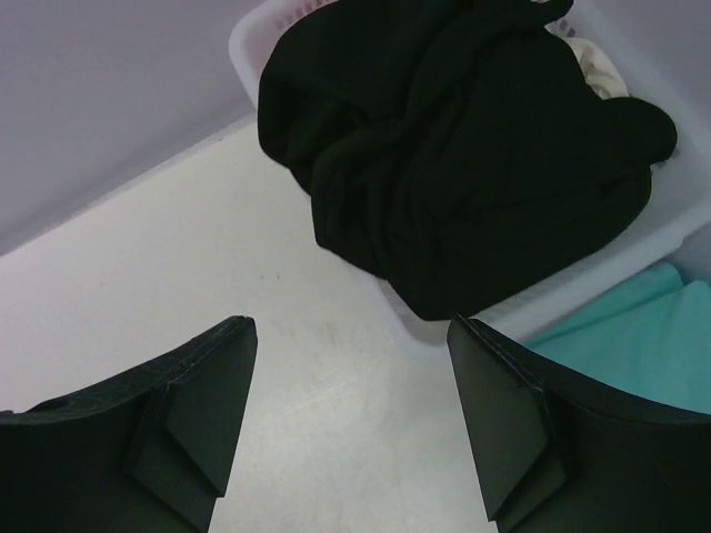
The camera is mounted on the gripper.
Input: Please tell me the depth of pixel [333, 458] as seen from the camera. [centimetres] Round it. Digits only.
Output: 38
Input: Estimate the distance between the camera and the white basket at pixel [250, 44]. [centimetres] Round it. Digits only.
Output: 38
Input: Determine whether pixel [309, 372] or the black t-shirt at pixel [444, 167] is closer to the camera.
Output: black t-shirt at pixel [444, 167]
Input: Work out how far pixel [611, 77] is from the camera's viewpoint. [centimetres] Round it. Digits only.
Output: 32
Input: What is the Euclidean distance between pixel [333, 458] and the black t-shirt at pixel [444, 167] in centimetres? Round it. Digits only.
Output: 27
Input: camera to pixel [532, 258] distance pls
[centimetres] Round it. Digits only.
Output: 31
